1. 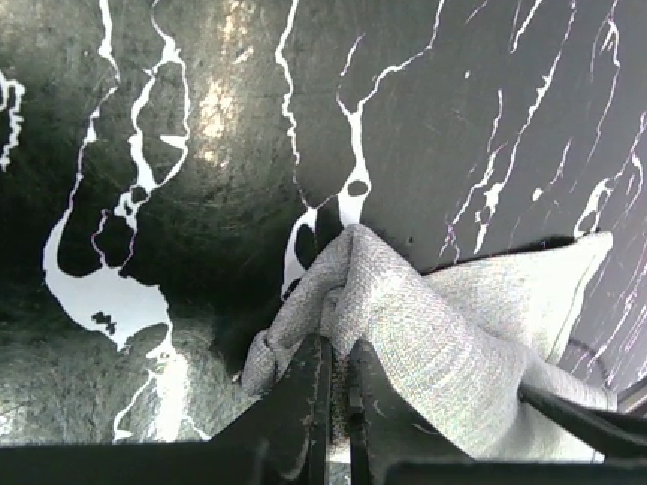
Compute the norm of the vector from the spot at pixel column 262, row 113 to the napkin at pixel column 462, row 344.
About 96 millimeters

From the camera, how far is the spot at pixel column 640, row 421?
About 220 millimeters

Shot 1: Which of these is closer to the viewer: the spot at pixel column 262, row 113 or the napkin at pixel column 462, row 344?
The spot at pixel column 262, row 113

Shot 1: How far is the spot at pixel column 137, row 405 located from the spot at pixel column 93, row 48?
About 77 millimeters

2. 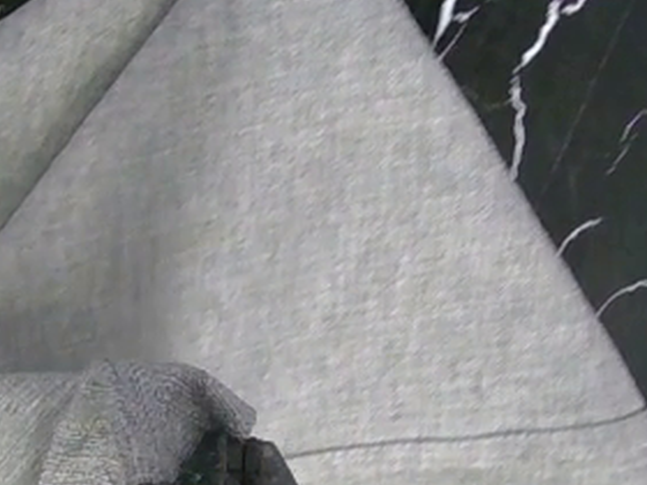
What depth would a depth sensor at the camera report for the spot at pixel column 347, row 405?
About 245 millimeters

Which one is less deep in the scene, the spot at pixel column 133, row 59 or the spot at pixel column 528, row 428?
The spot at pixel column 133, row 59

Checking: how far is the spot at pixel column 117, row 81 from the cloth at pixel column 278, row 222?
About 51 millimeters

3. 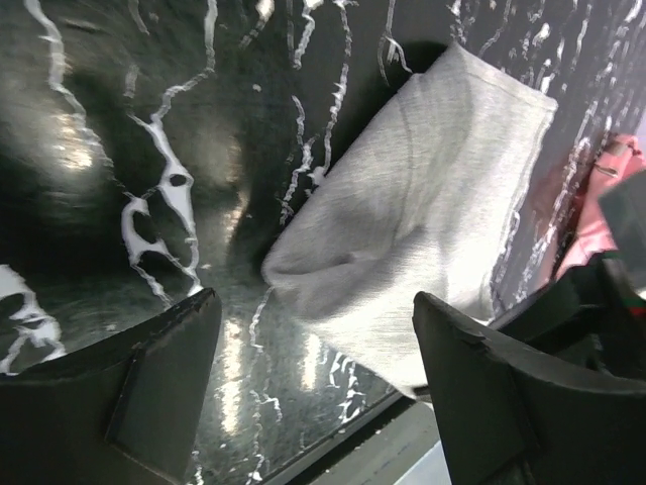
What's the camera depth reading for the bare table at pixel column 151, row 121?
About 122 millimeters

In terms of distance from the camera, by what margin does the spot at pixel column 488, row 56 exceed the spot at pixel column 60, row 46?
About 139 millimeters

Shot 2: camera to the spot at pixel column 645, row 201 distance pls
About 268 millimeters

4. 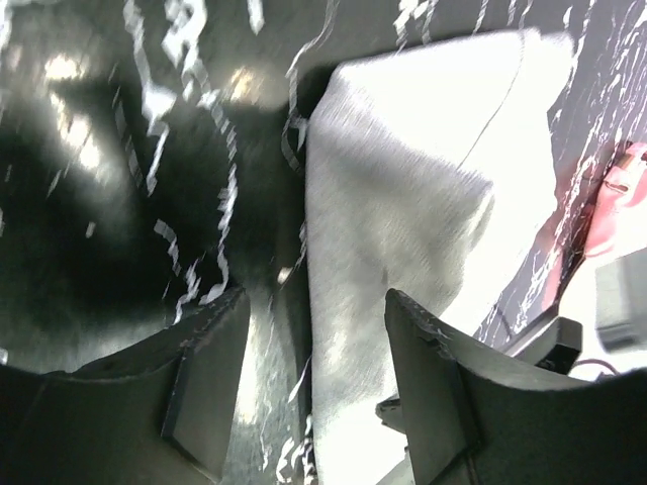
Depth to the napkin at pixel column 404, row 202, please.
About 141 millimeters

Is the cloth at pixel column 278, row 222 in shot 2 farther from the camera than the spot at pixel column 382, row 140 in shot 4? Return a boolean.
True

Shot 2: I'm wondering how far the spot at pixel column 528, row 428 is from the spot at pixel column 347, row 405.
About 55 millimeters

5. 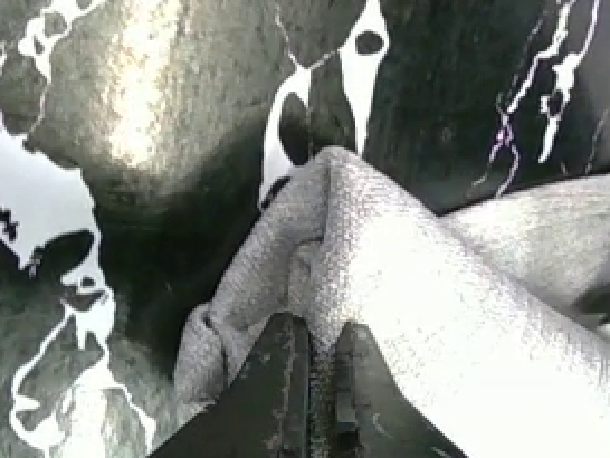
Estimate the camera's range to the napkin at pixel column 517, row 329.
About 179 millimeters

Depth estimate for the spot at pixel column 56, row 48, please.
About 112 millimeters

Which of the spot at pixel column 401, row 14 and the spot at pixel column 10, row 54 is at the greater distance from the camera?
The spot at pixel column 401, row 14

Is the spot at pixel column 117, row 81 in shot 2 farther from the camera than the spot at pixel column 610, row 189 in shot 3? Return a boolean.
True

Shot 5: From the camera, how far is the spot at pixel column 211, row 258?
About 147 millimeters

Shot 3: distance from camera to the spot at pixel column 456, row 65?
About 198 millimeters

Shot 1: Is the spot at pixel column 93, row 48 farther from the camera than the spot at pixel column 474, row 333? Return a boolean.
False

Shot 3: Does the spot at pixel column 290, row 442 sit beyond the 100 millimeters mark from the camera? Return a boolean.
True

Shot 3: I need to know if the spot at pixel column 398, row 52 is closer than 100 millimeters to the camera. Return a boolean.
False

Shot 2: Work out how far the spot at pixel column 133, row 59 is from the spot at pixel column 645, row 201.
About 155 millimeters

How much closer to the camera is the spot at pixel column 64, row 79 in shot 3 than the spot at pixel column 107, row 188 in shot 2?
93 millimeters

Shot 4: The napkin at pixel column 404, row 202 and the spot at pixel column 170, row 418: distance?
About 101 millimeters

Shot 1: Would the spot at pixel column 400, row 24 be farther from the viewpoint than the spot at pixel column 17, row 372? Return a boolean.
True

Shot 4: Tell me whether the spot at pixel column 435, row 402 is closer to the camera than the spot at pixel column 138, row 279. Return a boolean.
True

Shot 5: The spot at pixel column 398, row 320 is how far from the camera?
About 156 millimeters

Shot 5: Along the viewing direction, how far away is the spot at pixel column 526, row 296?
About 187 millimeters

